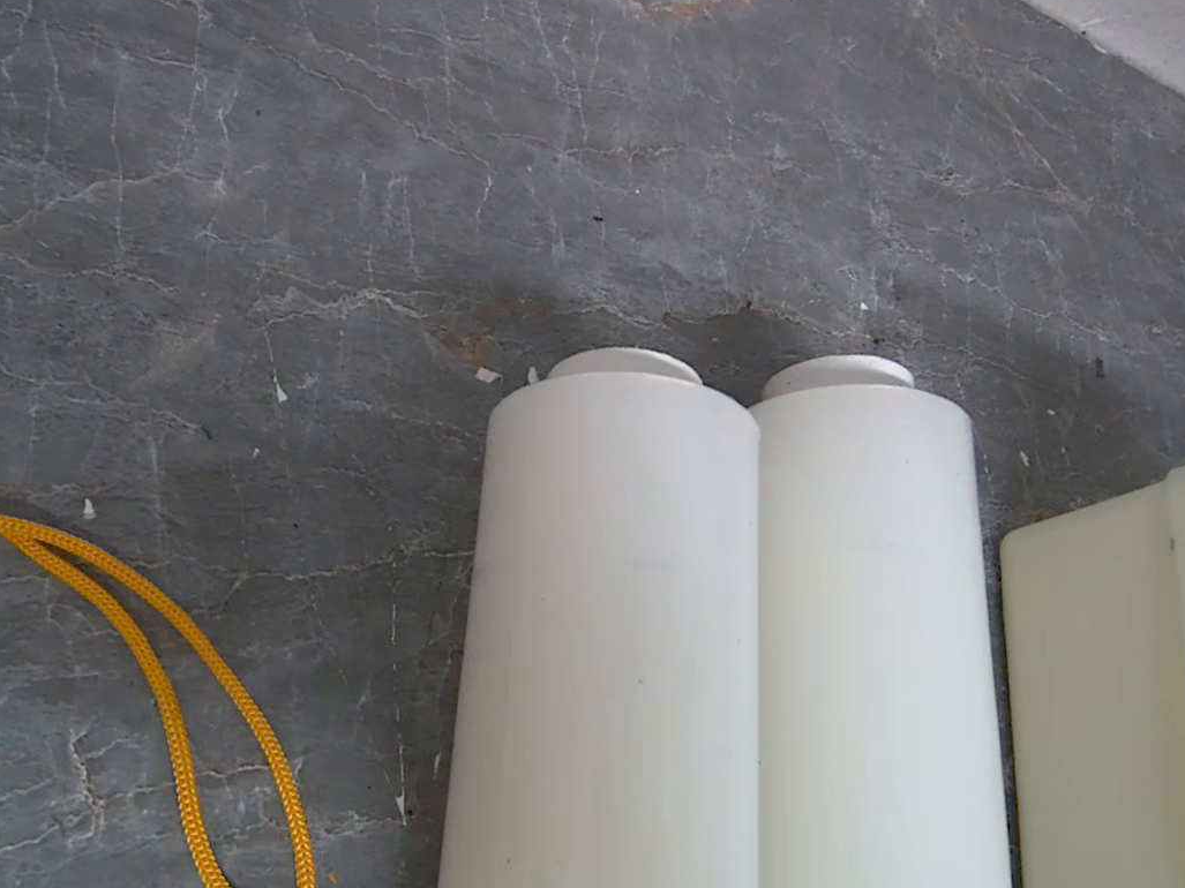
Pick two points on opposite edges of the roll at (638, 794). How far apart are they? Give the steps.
Real span ~ 6.2 cm
Endpoints: (449, 794), (756, 794)
Apparent span = 756 - 449 = 307 px
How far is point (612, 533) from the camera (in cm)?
15.7
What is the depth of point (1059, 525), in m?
0.243
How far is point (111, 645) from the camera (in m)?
0.179
